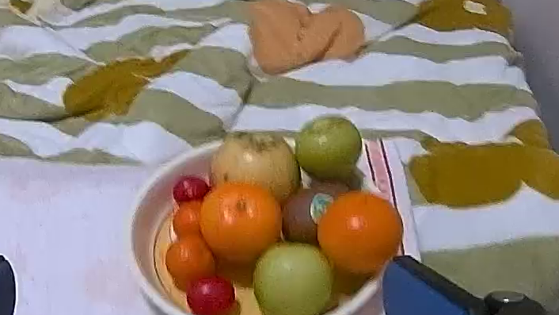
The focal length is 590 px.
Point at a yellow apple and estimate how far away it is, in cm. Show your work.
Position in the image: (256, 163)
Endpoints: (215, 153), (300, 174)
Apparent span = sqrt((300 - 215)**2 + (174 - 153)**2) = 88 px
True span ~ 6.8 cm
Distance from the camera = focal length * true span / apparent span = 590 * 6.8 / 88 = 45.6 cm
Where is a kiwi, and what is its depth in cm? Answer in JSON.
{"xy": [307, 213], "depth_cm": 41.7}
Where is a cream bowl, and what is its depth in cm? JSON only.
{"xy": [149, 261], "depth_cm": 42.9}
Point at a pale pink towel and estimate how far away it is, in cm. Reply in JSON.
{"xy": [44, 269], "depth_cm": 44.4}
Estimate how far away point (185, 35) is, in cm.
104.8
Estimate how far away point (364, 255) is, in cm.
36.5
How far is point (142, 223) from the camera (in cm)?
44.5
